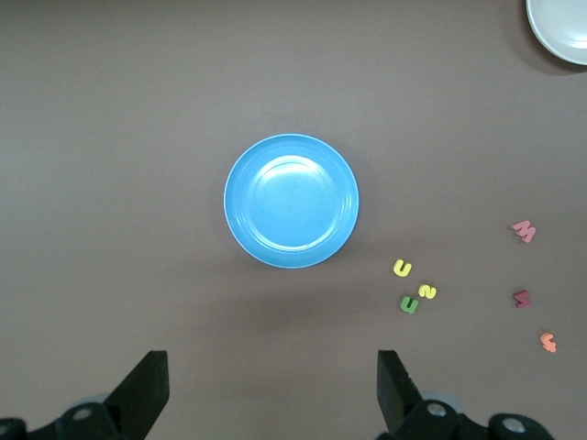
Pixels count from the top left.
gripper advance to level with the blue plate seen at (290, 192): 383 millimeters
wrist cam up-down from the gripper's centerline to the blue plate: 77 millimeters up
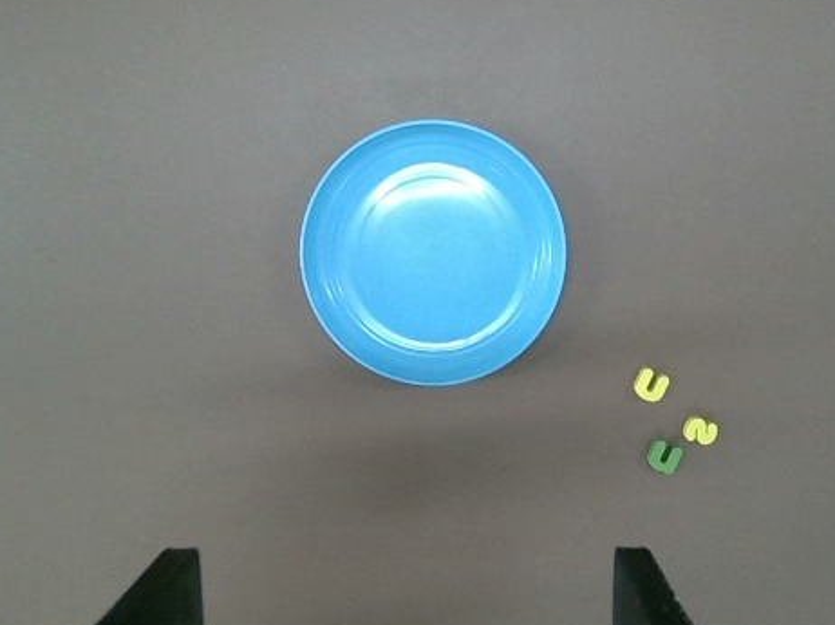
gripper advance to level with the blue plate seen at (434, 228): 382 millimeters
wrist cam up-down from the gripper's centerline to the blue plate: 83 millimeters up
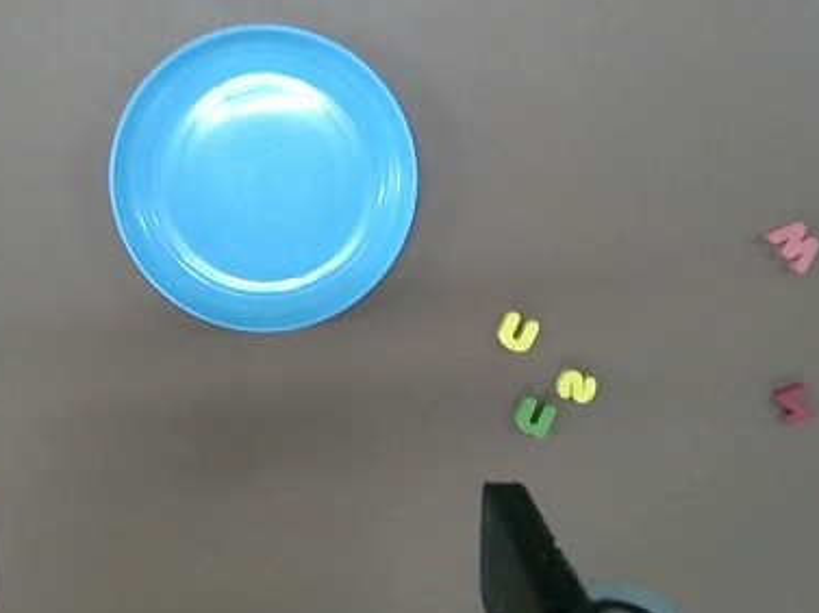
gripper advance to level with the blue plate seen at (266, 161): 403 millimeters
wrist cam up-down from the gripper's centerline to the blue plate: 41 millimeters up
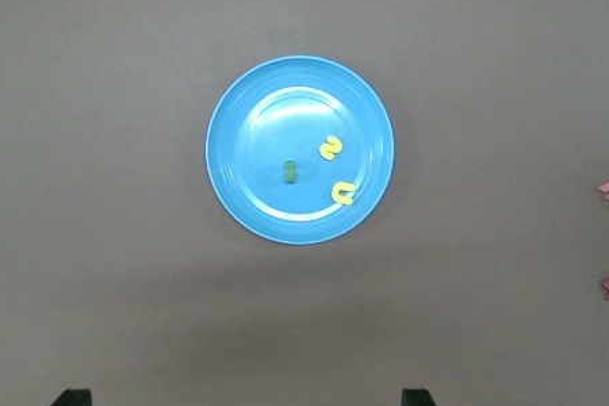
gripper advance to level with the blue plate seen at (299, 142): 416 millimeters
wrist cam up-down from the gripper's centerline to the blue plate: 91 millimeters up
